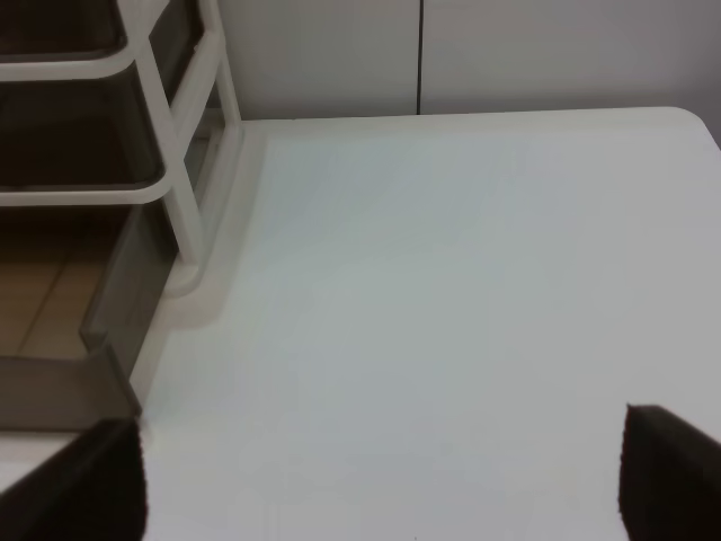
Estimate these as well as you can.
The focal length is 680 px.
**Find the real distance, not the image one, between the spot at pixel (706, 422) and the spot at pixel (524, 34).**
About 0.381 metres.

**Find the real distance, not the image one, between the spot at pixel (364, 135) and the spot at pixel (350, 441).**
About 0.315 metres.

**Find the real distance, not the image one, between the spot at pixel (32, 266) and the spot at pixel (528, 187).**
About 0.400 metres.

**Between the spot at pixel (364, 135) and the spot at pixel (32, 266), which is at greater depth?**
The spot at pixel (364, 135).

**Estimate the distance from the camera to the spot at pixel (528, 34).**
About 0.626 metres.

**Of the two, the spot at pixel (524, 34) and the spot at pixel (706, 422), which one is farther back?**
The spot at pixel (524, 34).

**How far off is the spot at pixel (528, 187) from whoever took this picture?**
About 0.564 metres.

